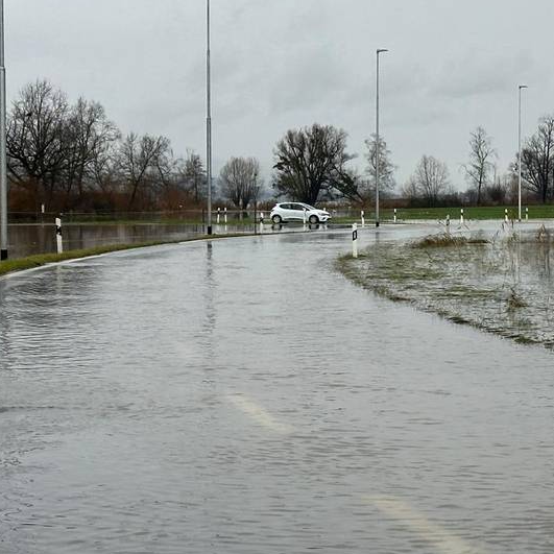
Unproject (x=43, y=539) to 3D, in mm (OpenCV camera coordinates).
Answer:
(-1120, 1260, 5881)

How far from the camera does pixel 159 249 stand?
139ft

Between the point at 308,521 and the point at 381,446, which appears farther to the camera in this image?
the point at 381,446

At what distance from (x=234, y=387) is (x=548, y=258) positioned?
85.4 ft

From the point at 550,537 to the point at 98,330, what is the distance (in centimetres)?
1067

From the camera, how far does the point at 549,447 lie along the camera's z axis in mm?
8165

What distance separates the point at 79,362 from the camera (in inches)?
499

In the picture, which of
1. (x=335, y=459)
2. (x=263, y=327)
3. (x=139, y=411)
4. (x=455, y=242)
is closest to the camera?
(x=335, y=459)

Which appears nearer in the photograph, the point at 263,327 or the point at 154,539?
the point at 154,539

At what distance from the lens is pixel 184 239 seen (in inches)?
2055

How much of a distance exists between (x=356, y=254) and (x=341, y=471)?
2992cm

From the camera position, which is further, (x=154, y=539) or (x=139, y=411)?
(x=139, y=411)

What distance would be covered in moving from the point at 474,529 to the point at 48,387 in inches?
226

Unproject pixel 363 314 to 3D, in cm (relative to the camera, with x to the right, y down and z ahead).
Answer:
(128, 55, 1815)

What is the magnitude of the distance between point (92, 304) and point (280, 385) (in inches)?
374

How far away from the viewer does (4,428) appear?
352 inches

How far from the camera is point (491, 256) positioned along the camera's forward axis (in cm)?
3765

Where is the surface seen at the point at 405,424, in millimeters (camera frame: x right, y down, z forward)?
(945, 1083, 9036)

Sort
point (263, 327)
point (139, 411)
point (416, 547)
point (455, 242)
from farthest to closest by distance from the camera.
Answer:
point (455, 242)
point (263, 327)
point (139, 411)
point (416, 547)

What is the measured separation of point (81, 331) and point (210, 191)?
4532 centimetres

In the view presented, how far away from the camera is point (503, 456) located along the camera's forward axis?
7.86m

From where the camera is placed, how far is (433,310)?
61.8 ft

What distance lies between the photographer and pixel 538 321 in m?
16.8
